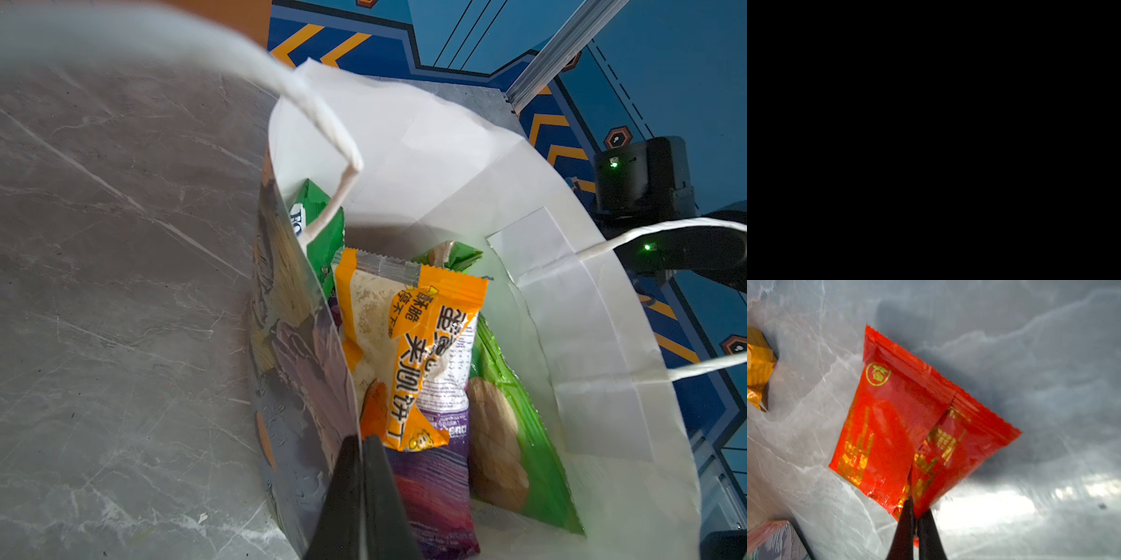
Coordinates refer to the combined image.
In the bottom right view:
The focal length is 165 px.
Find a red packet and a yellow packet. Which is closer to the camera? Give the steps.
Red packet: at (897, 424), depth ≈ 9.0 cm
Yellow packet: at (747, 363), depth ≈ 14.1 cm
Compare the depths: 9.0 < 14.1
Answer: red packet
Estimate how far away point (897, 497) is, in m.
0.104
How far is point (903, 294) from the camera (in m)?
0.086
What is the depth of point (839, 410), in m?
0.130
